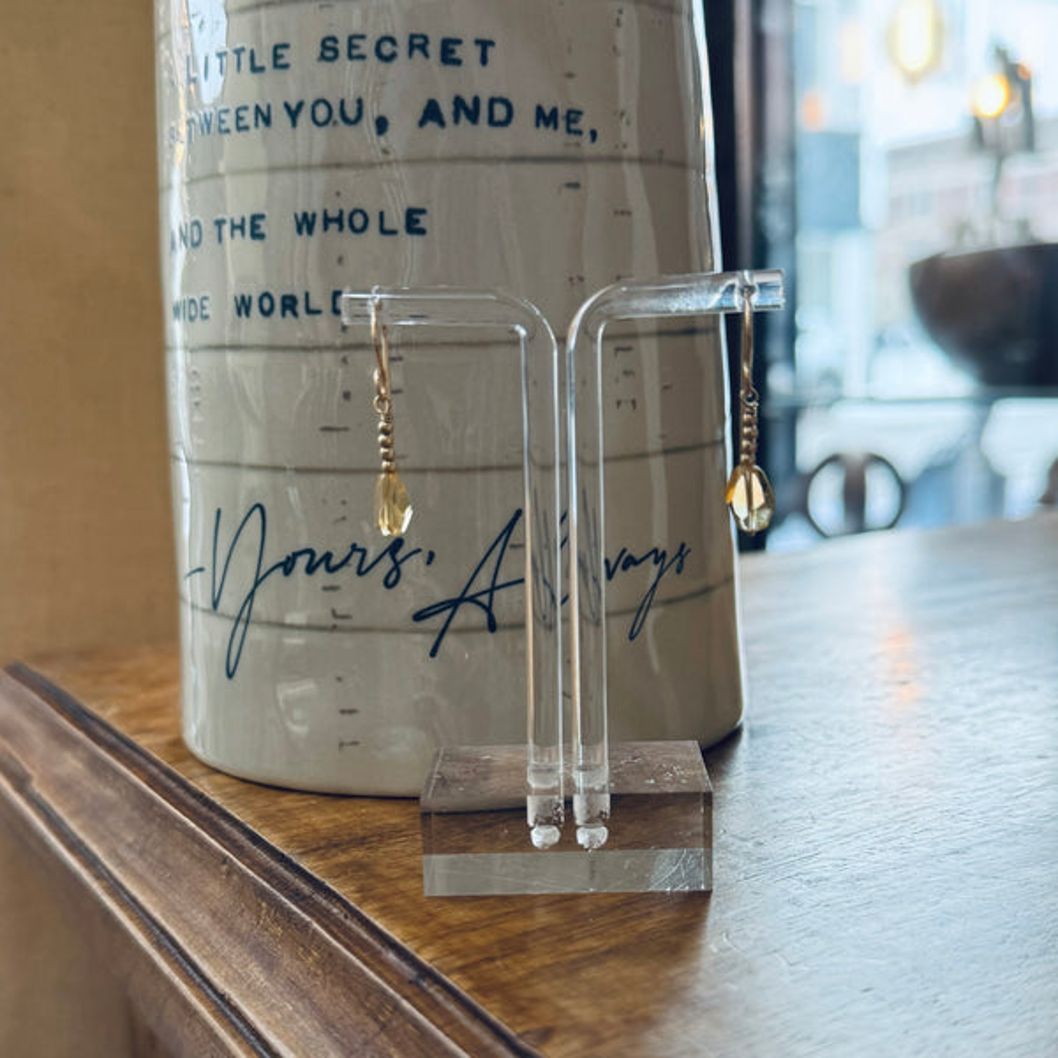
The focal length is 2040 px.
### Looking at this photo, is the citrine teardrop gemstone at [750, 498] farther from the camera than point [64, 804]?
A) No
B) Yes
A) No

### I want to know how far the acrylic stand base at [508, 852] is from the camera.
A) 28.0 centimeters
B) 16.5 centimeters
A) 28.0 centimeters

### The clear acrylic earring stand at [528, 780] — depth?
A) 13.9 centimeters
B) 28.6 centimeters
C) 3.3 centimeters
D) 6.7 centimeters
B) 28.6 centimeters

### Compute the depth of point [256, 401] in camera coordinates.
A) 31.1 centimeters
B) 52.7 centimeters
A) 31.1 centimeters

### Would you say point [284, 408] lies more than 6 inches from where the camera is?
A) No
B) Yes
B) Yes

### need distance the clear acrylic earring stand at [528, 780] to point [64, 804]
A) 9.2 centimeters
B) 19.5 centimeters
A) 9.2 centimeters

